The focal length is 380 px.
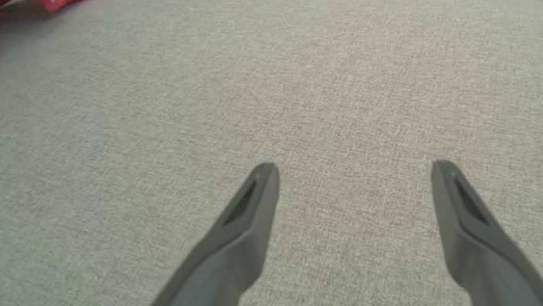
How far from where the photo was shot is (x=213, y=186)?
223 mm

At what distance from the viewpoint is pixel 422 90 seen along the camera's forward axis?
0.794 feet

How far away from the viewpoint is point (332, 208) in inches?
7.75

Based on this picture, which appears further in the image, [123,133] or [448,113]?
[123,133]

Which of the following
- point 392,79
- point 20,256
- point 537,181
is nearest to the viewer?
point 537,181

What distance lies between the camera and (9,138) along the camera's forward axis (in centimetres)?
28.9

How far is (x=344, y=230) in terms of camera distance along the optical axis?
0.616ft

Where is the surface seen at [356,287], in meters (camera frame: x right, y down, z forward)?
(0.038, 0.060, 0.169)

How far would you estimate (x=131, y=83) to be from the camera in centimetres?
30.2

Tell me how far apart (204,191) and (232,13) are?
0.203 m

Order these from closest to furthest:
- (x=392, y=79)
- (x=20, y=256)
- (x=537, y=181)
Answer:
1. (x=537, y=181)
2. (x=20, y=256)
3. (x=392, y=79)

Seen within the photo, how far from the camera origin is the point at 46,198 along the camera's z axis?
24.5 cm

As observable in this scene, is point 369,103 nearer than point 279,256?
No

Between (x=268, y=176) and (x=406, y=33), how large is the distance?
245 mm

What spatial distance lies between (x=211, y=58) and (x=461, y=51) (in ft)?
0.631

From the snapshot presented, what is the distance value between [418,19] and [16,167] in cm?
31.3

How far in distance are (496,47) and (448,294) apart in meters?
0.202

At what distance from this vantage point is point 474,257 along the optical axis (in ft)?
0.243

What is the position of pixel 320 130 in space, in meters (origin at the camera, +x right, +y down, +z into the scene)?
(0.030, -0.014, 0.235)

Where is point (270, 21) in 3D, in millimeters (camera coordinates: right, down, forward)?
(-1, -115, 339)

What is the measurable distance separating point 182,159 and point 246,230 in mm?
163

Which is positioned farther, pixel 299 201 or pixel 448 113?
pixel 448 113

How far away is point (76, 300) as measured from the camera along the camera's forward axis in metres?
0.201
